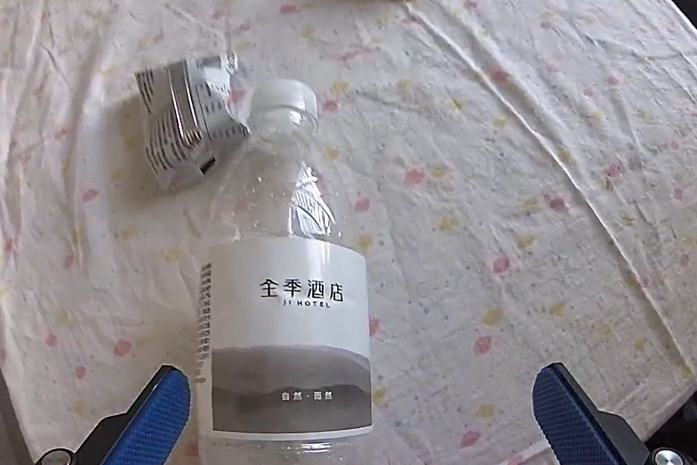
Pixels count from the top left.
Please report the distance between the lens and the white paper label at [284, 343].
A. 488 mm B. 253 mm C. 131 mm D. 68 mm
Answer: C
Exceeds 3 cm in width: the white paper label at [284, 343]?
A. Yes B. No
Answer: A
